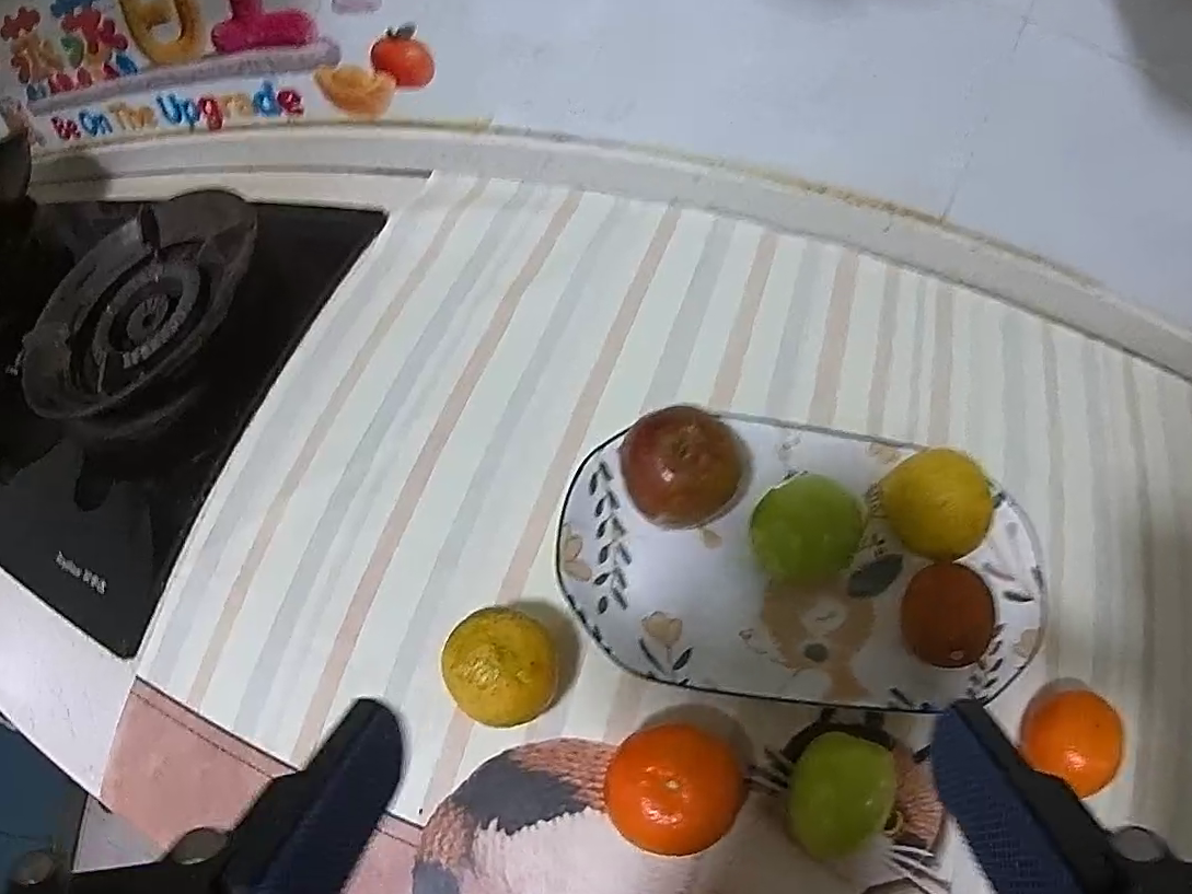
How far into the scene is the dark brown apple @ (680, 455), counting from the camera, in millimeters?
Somewhere near 330 millimeters.
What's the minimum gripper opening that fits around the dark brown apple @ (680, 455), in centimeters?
About 6.2 centimeters across.
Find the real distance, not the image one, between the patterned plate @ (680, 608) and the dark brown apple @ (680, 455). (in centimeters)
Estimated: 8.4 centimeters.
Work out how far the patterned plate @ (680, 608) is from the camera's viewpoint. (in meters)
Roughly 0.356 meters from the viewpoint.
